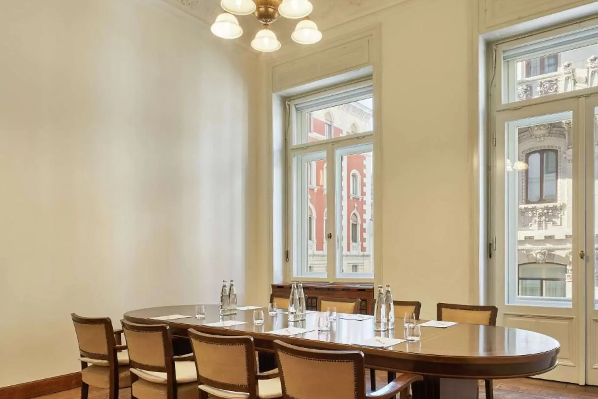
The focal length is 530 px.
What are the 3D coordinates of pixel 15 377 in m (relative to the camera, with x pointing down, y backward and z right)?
(1.50, -4.51, -2.37)

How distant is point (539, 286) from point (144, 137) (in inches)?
169

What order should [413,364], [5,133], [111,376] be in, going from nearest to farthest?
[413,364] → [111,376] → [5,133]

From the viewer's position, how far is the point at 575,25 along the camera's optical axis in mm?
4826

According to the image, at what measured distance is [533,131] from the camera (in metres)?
5.11

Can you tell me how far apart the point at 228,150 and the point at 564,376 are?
445 centimetres

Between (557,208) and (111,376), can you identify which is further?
(557,208)

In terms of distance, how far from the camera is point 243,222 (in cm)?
688

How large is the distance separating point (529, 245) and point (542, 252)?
0.13 metres

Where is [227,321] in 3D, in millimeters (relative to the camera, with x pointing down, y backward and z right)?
(858, -3728, -496)

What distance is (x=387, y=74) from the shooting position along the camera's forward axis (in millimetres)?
5904

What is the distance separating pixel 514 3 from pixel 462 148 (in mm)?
1444

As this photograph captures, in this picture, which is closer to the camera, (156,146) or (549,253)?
(549,253)

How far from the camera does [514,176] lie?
17.1 ft

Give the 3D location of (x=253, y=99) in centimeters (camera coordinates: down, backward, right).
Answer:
(-133, -715, -61)

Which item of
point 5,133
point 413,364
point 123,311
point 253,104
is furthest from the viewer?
point 253,104

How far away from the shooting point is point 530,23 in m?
4.97

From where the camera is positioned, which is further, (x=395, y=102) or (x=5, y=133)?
(x=395, y=102)

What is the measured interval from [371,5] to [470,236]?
2.87 meters

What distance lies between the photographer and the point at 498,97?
5301mm

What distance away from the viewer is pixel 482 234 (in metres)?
5.16

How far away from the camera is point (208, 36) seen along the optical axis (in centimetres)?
652

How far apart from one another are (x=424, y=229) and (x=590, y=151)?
1715mm
